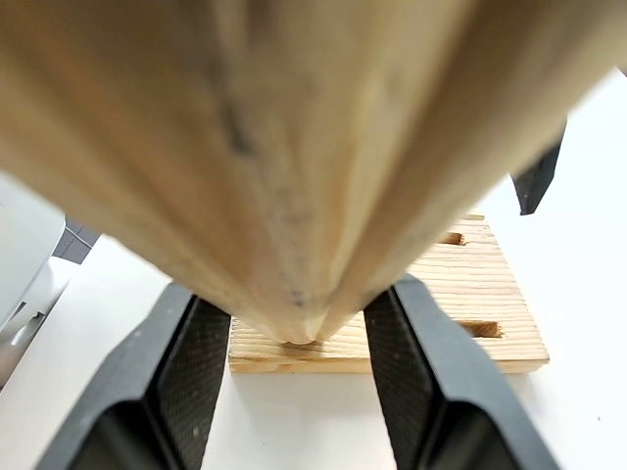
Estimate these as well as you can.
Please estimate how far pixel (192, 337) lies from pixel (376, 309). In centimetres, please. 4.6 cm
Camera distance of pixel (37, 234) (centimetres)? 19.1 cm
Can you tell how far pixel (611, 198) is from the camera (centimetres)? 34.7 cm
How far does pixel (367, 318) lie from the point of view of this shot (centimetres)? 8.7 cm
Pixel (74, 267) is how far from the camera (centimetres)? 24.5 cm
